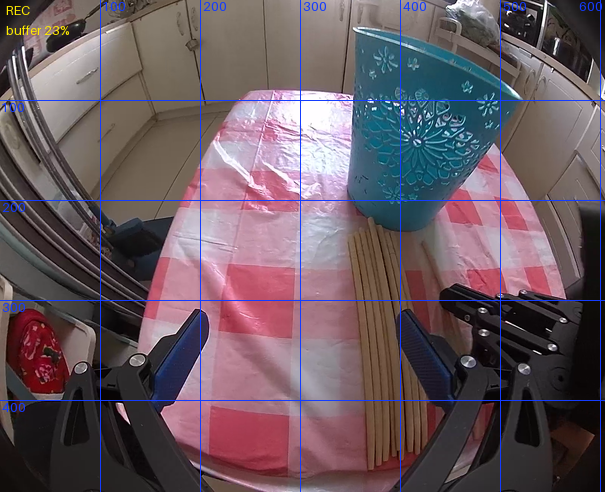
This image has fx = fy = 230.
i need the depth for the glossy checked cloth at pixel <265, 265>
18.6 cm
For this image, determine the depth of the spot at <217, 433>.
11.3 cm
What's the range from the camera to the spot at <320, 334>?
15.9 cm
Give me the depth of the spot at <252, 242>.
19.8 cm
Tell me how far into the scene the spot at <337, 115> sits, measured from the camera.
31.3 cm
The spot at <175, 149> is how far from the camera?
95.6 cm
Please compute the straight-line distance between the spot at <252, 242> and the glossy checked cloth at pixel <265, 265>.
2.5 cm
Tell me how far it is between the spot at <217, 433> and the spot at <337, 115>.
39.9 cm
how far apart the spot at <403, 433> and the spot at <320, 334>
10.1 cm
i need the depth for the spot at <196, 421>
11.7 cm
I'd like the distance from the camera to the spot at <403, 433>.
11.2 cm
